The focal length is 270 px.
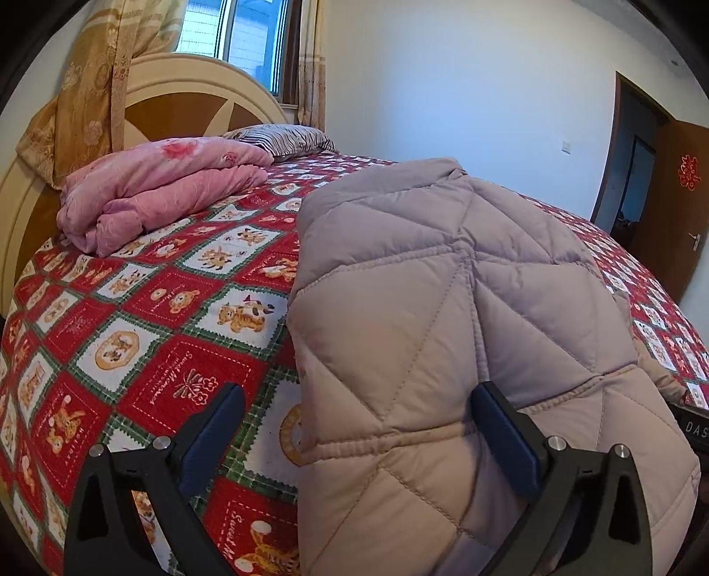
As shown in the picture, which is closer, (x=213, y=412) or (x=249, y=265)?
(x=213, y=412)

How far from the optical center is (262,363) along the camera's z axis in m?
0.194

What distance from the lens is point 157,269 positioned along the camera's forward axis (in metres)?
0.276

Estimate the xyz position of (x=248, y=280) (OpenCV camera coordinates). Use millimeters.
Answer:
(-118, -27, 282)

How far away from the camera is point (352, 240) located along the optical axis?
0.138 m

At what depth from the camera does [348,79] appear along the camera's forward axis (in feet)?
5.256

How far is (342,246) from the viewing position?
13.7 cm

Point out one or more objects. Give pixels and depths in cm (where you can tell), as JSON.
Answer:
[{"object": "headboard", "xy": [191, 92]}, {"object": "brown door", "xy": [673, 199]}, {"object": "bed", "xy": [168, 310], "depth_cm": 22.4}, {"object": "folded pink quilt", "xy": [160, 186], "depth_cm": 39.1}, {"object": "striped pillow", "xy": [283, 137], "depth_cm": 96.5}]

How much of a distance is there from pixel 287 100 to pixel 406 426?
199.4 centimetres

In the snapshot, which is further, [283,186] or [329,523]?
[283,186]

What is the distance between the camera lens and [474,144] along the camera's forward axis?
1708 millimetres

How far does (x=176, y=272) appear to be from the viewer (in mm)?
279

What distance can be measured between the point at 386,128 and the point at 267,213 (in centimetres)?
184.6

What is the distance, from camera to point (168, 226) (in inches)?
15.27

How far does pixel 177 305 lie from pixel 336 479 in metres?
0.242

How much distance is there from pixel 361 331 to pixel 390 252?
0.046 metres

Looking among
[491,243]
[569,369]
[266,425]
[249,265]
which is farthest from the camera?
[249,265]

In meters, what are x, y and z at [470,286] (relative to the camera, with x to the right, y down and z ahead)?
(0.052, -0.009, 0.118)
